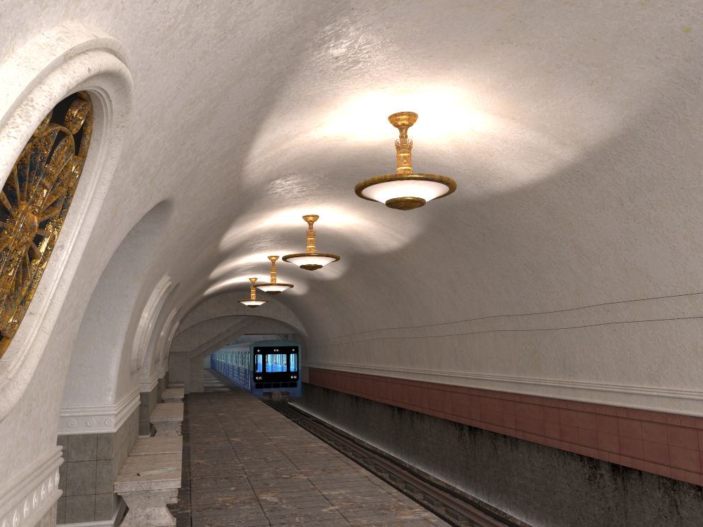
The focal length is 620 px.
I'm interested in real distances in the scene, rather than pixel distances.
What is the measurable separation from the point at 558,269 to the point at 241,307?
1818cm

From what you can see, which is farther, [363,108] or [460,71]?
[363,108]

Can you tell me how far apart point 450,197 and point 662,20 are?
435 centimetres

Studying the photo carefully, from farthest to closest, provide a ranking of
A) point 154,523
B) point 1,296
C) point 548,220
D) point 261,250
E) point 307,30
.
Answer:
point 261,250
point 548,220
point 154,523
point 307,30
point 1,296

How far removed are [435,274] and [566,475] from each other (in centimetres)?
406

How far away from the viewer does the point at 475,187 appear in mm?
7798

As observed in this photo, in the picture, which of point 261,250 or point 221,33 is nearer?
point 221,33

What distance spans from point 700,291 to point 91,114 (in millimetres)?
5816

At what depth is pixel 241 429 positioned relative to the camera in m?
13.5

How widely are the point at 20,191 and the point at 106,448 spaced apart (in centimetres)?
466

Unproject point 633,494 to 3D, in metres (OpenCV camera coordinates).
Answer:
(3.27, 2.68, 7.24)

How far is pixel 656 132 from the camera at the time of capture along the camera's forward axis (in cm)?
526

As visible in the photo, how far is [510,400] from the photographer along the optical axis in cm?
981

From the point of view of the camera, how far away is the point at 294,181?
8177mm

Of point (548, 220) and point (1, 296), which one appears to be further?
point (548, 220)

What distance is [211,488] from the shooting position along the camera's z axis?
25.5 ft

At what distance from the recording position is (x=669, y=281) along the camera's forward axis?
629cm

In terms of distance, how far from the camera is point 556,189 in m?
6.84

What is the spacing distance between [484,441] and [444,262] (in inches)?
127

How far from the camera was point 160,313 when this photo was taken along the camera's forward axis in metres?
11.4

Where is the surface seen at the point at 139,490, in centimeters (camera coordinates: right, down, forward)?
(-199, 214, 585)

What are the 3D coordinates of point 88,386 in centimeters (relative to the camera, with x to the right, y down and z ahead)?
(-245, 114, 581)

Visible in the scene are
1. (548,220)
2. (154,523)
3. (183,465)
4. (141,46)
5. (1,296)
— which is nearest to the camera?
(1,296)
